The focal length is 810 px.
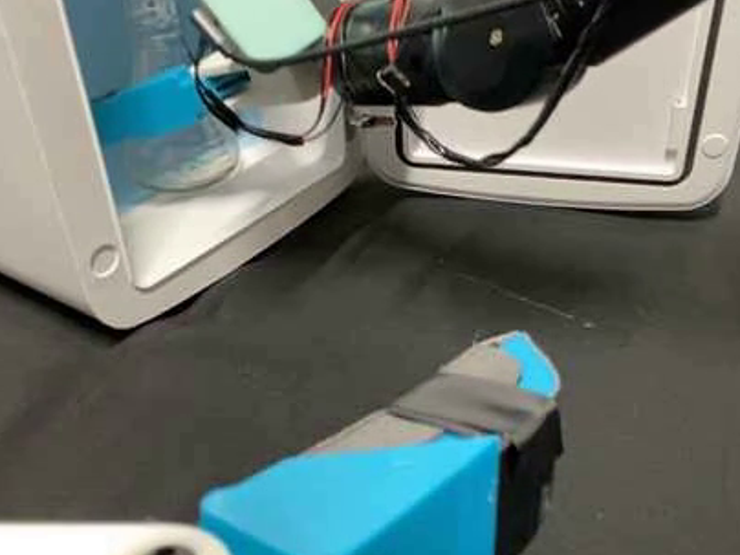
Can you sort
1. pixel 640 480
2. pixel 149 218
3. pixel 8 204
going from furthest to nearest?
pixel 149 218 → pixel 8 204 → pixel 640 480

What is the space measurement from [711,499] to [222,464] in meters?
0.243

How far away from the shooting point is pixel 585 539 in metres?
0.377

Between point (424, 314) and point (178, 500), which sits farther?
point (424, 314)

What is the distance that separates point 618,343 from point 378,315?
0.150m

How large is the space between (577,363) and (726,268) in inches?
6.00

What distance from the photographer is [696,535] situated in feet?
1.230

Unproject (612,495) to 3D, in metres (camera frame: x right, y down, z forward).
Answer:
(0.118, 0.106, 0.397)

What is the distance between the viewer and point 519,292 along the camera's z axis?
543 mm

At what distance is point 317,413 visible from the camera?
455 millimetres

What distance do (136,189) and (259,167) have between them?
0.096 meters

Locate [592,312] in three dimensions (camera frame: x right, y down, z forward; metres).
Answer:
(0.143, 0.022, 0.520)

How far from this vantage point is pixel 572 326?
50.9cm

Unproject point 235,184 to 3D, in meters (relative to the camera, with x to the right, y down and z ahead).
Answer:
(-0.105, -0.073, 0.641)

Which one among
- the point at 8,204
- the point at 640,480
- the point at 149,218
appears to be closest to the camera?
the point at 640,480

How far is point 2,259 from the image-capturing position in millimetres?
535

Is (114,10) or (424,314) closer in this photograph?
(424,314)

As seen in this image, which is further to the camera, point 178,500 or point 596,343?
point 596,343

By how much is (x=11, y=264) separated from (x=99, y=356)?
8.7 centimetres

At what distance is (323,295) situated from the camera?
551 mm

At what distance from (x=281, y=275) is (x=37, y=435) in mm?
189

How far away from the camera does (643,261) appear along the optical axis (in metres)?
0.567

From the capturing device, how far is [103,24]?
707 millimetres
